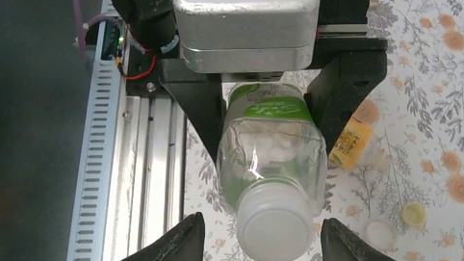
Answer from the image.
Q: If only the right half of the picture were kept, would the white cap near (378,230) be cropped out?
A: no
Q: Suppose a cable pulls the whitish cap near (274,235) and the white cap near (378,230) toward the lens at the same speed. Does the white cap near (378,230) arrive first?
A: no
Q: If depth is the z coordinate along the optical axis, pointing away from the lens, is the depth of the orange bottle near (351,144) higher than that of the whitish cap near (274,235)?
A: yes
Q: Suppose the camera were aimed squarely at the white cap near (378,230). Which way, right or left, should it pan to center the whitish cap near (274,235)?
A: left
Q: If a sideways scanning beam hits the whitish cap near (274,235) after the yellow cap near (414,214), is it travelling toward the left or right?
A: left
